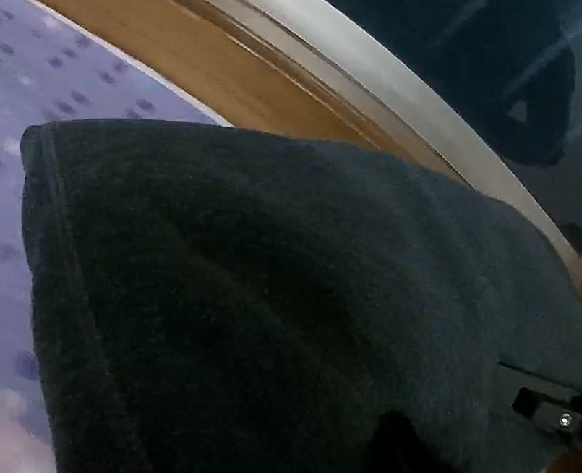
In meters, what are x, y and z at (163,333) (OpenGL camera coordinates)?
(-0.023, -0.017, -0.074)

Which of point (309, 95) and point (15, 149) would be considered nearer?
point (15, 149)

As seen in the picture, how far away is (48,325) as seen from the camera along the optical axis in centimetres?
6.9

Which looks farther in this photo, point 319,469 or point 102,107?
point 102,107

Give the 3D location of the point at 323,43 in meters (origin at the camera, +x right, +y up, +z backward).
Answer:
(0.029, 0.178, -0.379)

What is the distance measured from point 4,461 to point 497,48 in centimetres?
45.5

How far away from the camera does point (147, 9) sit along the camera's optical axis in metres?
0.316

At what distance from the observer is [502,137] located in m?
0.393

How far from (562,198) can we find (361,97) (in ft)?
0.763

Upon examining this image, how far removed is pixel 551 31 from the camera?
0.335 m

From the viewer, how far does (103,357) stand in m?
0.066

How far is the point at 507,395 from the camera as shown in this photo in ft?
0.414

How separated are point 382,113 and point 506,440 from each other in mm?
327

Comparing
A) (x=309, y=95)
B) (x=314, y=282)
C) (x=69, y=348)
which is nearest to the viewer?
(x=69, y=348)

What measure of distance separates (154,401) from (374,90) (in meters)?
0.377

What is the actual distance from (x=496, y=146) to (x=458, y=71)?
0.271 feet

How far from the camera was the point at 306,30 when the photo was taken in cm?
37.6

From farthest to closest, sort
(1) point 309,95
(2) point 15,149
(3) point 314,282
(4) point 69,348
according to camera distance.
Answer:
(1) point 309,95 > (2) point 15,149 > (3) point 314,282 > (4) point 69,348

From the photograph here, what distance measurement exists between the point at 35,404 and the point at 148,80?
27.1 cm

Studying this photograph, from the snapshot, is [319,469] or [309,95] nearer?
[319,469]

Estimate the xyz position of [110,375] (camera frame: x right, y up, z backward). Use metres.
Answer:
(-0.030, -0.022, -0.066)

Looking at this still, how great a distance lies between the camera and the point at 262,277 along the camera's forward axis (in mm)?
93

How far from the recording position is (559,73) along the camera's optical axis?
348 mm
